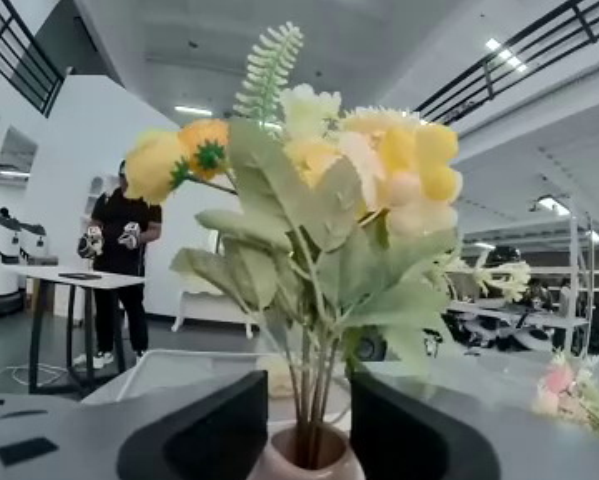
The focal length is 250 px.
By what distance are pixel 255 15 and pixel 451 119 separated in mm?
4176

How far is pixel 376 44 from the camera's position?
423.5 centimetres

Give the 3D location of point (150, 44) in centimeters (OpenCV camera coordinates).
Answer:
(-345.7, -446.1, 447.6)

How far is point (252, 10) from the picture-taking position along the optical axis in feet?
12.67

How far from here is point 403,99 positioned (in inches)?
215.48

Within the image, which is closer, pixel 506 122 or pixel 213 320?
pixel 506 122

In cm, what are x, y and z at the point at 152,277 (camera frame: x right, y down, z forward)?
(-201.9, 50.7, 318.1)

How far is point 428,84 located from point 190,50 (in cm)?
552.9

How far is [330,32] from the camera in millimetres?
4189

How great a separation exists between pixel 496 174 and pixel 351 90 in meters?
4.36

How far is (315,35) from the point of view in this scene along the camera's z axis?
14.194ft

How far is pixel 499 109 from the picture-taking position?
1805 mm

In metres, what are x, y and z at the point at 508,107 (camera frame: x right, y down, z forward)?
(1.888, -1.222, 1.716)

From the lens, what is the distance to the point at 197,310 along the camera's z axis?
3346 millimetres

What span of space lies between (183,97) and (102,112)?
407.3 centimetres

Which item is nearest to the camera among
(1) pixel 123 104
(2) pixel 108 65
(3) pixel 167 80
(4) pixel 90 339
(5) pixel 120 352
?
(4) pixel 90 339

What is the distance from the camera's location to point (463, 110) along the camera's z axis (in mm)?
2722

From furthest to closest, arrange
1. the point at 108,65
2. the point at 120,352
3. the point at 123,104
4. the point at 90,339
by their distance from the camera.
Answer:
the point at 108,65, the point at 123,104, the point at 120,352, the point at 90,339

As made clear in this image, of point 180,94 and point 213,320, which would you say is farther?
point 180,94

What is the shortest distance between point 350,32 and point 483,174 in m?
3.81

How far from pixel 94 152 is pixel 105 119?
0.54 meters

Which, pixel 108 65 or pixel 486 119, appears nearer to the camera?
pixel 486 119

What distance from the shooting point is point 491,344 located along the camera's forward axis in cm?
188.1
